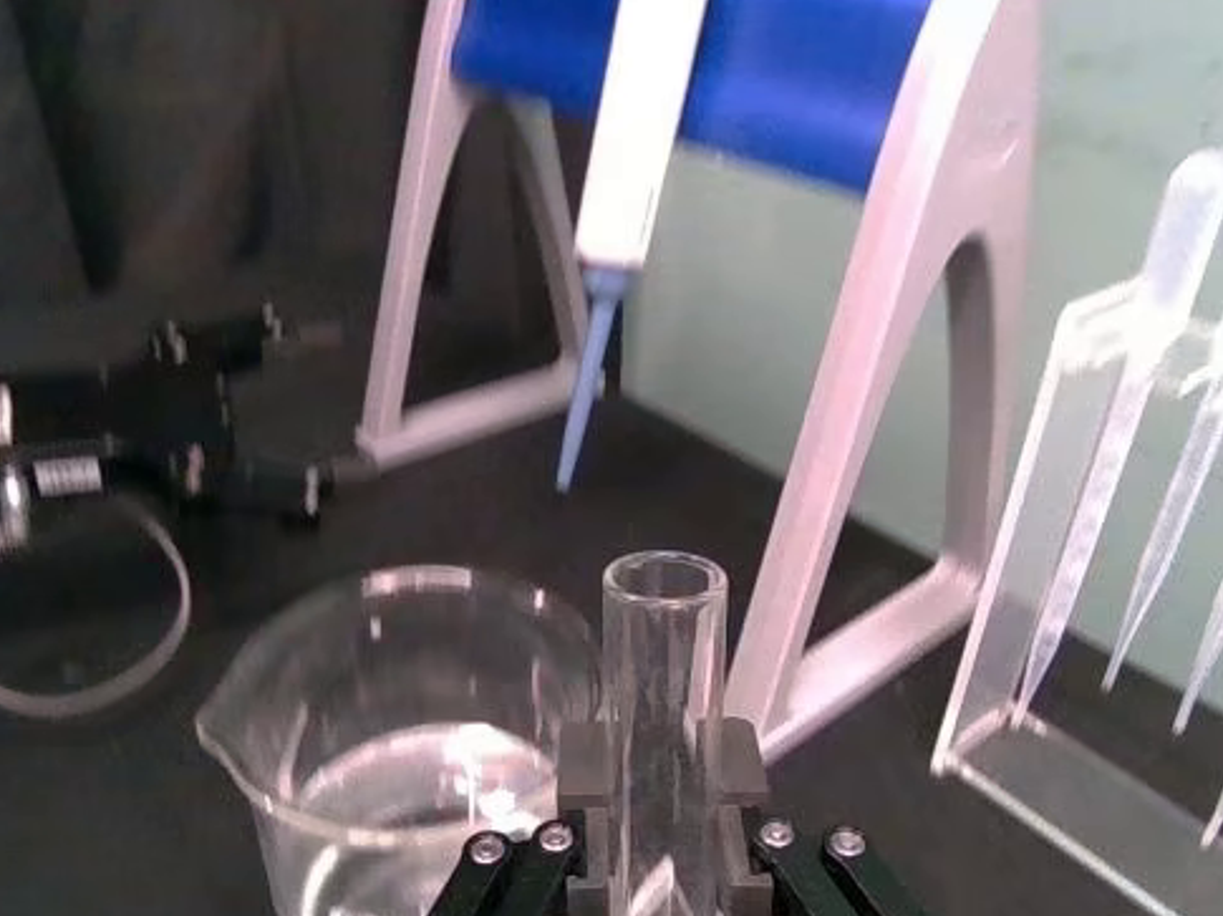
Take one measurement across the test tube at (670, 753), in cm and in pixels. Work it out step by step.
Real size: about 1.5 cm
Edges: (611, 753), (717, 753)
Size in pixels = 717 - 611 = 106 px
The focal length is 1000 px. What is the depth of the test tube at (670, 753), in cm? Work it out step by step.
Depth = focal length * real size / size in pixels = 1000 * 1.5 / 106 = 14.2 cm
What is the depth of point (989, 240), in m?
0.33
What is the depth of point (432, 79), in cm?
49.0
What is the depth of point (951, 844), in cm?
34.4
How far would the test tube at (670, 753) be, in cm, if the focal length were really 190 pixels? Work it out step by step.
Depth = focal length * real size / size in pixels = 190 * 1.5 / 106 = 2.7 cm
